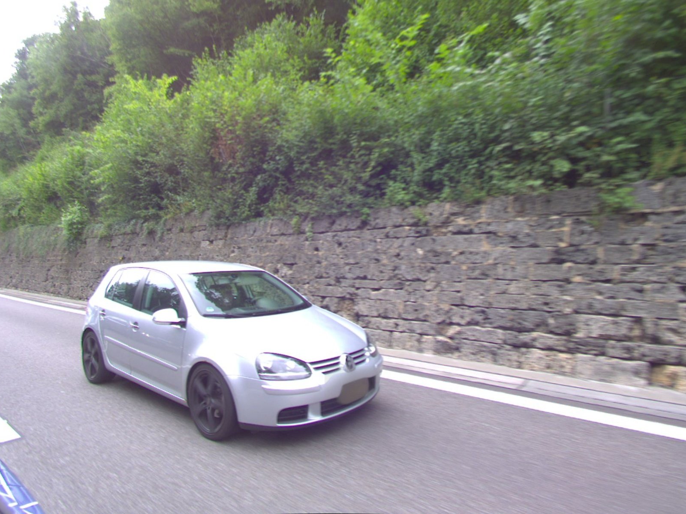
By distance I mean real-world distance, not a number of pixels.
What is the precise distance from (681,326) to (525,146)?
9.26 feet

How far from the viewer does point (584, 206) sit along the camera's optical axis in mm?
5326

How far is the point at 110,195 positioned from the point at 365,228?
481 inches

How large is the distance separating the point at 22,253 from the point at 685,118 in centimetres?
2693

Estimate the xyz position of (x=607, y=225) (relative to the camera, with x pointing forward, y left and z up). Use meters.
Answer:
(5.17, -3.15, 0.36)

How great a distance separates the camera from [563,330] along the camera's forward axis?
5115 mm

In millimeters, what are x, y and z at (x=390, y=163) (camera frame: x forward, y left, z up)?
(7754, -861, 1641)

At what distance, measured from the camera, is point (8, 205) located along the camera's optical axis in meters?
25.5

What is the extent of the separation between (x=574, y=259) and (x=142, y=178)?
36.2ft

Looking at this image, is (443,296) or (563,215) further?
(443,296)

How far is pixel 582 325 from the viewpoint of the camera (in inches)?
198

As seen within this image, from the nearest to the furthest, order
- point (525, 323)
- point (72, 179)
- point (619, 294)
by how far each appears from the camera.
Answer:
1. point (619, 294)
2. point (525, 323)
3. point (72, 179)

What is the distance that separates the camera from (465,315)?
234 inches

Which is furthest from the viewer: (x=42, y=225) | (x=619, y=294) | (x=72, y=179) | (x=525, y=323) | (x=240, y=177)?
(x=42, y=225)

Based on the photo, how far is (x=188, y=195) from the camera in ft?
38.9

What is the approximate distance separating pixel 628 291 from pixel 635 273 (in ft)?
0.69

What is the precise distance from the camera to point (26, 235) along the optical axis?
74.0ft

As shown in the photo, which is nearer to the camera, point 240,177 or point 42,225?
point 240,177

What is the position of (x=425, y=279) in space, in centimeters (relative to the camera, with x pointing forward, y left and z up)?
(646, -124, -33)

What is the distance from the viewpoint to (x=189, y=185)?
12.0 meters

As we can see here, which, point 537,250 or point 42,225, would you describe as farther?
point 42,225

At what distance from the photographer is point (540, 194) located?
552 centimetres

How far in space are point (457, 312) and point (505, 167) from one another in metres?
2.14
